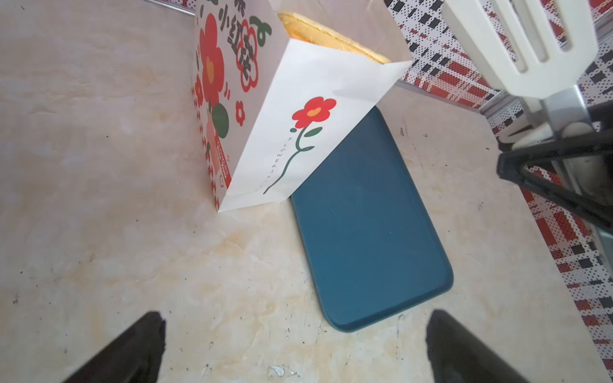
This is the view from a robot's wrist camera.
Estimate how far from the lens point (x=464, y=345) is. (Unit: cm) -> 7.9 cm or so.
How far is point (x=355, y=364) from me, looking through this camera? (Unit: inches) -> Roughly 14.6 in.
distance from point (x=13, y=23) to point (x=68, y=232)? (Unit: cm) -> Around 30.5 cm.
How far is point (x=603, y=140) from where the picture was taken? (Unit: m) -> The camera is 0.163 m from point (x=603, y=140).
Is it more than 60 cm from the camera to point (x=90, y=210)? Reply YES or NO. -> NO
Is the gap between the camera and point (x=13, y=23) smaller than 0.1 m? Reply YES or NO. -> NO
